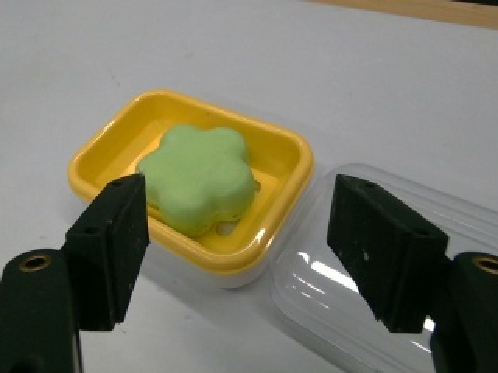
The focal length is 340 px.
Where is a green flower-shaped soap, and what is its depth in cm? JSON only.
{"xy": [196, 177], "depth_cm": 17.1}
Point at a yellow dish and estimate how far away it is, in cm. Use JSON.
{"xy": [114, 140], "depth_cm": 22.3}
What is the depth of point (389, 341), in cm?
15.5
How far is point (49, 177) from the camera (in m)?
0.25
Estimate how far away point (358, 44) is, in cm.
29.0
